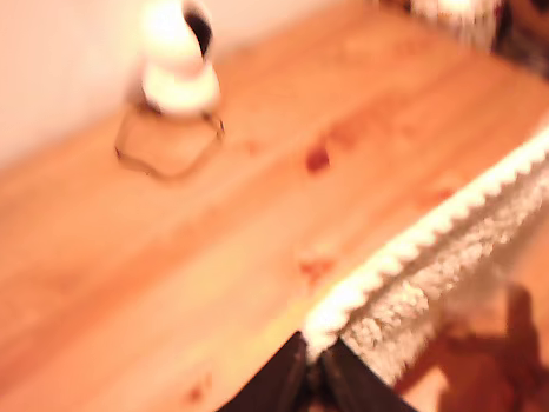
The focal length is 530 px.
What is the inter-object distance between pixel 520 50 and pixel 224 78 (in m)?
0.531

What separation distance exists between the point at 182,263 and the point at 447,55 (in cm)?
45.6

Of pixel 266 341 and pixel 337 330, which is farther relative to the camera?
pixel 266 341

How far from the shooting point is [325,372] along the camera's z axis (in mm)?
110

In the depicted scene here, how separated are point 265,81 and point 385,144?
0.180 metres

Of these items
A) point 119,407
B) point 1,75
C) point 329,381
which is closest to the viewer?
point 329,381

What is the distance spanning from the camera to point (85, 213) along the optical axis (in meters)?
0.533

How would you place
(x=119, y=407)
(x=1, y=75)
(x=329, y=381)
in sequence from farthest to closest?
(x=1, y=75) → (x=119, y=407) → (x=329, y=381)

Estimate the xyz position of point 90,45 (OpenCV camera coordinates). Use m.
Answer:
(-0.199, -0.174, 0.603)

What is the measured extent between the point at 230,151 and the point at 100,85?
0.179m

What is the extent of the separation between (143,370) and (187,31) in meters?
0.361

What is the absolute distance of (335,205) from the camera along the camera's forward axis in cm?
53.1

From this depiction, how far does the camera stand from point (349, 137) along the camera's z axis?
0.600m

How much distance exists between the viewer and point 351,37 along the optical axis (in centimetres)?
74.1

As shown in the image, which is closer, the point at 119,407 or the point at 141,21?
the point at 119,407

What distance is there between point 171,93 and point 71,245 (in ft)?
0.697

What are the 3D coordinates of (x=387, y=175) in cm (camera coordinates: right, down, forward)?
(11.8, -3.2, 55.8)

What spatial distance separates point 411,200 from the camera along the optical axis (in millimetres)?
533

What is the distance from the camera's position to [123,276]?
1.578 ft

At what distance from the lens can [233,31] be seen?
73.2 centimetres

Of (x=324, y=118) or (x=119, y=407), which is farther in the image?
(x=324, y=118)

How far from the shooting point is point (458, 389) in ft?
1.316

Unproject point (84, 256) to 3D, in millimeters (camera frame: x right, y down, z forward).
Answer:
(-174, 47, 499)
